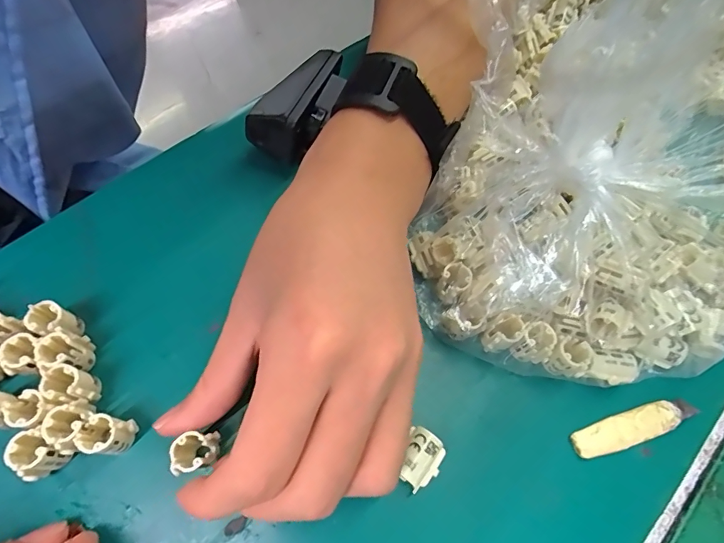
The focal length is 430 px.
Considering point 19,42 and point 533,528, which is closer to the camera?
point 533,528

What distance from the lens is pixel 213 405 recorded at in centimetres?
17.4

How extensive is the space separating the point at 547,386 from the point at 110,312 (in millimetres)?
214

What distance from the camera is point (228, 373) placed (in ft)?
0.575

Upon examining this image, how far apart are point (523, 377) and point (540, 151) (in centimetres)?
10.5

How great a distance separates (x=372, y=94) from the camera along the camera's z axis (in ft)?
0.647

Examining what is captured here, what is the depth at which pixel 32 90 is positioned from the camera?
0.229 meters

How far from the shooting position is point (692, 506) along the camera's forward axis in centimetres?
18.5

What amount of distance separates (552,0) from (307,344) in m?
0.294

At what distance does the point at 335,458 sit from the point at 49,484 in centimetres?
12.9

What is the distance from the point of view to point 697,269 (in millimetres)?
206

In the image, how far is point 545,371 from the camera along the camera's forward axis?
0.206 meters

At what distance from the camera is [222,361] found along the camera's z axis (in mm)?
177

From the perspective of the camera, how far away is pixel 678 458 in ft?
0.629

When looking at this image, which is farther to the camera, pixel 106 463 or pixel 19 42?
pixel 19 42

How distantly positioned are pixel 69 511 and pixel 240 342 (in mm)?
96

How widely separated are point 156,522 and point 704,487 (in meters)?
0.235

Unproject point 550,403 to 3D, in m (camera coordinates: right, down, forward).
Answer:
(0.088, 0.062, 0.200)

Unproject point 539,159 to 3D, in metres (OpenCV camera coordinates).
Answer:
(0.073, -0.046, 0.176)

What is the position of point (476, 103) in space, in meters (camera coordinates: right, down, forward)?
(0.051, -0.075, 0.191)

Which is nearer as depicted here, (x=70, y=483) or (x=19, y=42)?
(x=70, y=483)
